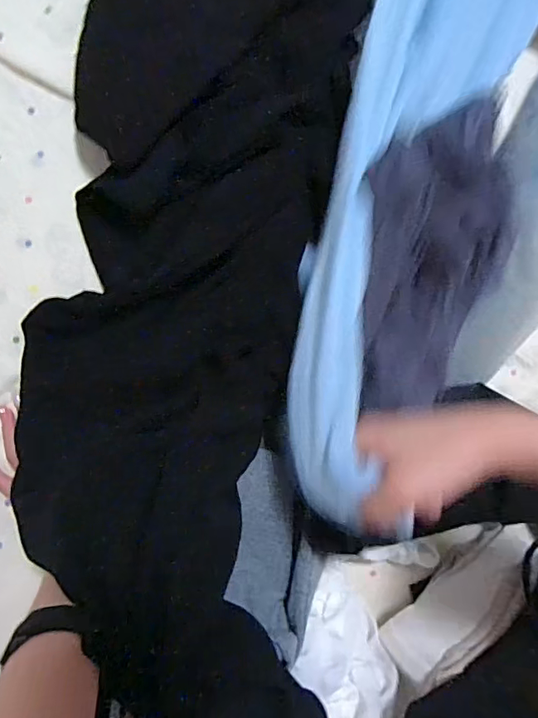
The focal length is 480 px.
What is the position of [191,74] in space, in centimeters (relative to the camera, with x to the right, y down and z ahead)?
(-7.1, -25.6, 41.7)

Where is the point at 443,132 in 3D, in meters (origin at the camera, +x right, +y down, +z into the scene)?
(0.145, -0.193, 0.423)

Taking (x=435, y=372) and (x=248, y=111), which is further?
(x=248, y=111)

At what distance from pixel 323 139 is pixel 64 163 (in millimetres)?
237

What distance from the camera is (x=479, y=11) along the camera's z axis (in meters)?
0.451

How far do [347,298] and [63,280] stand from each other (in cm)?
25.6

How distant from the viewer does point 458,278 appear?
38.9cm

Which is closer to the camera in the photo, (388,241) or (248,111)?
(388,241)

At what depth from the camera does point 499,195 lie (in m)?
0.446

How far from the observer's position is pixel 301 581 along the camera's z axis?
0.416 meters

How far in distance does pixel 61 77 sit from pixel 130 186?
127 millimetres

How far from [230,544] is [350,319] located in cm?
19.1

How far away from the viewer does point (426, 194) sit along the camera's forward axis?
0.382m

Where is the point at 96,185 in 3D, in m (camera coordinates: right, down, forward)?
(-0.157, -0.157, 0.412)

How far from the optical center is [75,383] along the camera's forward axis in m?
0.382

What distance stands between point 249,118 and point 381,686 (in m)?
0.539

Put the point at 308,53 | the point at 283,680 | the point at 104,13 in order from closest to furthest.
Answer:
1. the point at 283,680
2. the point at 104,13
3. the point at 308,53

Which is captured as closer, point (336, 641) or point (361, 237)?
point (361, 237)

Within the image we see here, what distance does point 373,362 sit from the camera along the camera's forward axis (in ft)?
1.150

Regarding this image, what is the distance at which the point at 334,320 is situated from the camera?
35.0cm

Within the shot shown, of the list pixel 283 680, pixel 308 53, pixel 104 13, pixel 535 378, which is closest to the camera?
pixel 283 680

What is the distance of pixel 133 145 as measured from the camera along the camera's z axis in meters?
0.409

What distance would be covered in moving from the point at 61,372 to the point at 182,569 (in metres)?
0.184
